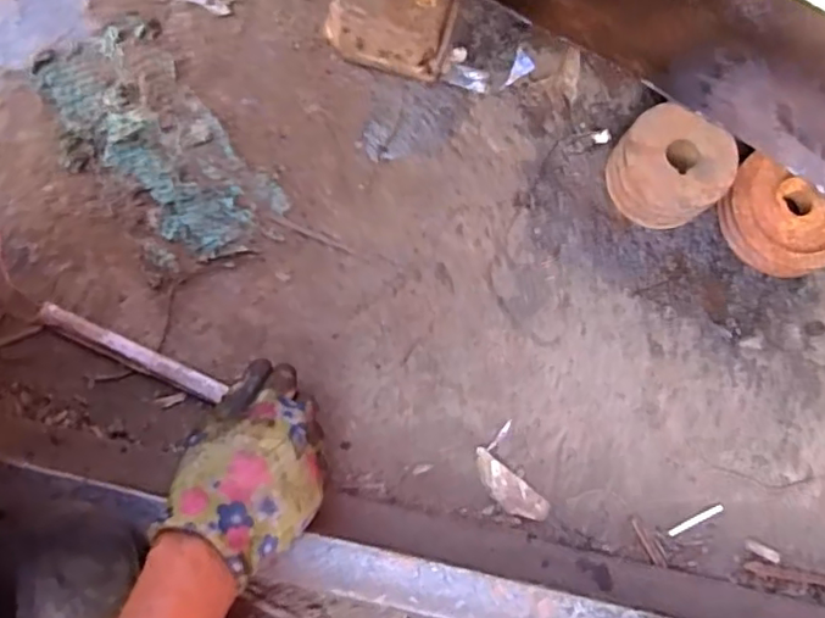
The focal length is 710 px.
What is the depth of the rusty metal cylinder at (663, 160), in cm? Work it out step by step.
Edges: (709, 121), (629, 223)
Actual size ≈ 11.5 cm
Apparent size = √((709 - 629)² + (223 - 121)²) = 130 px
Distance from the camera = focal length × actual size / apparent size = 710 × 11.5 / 130 = 62.8 cm
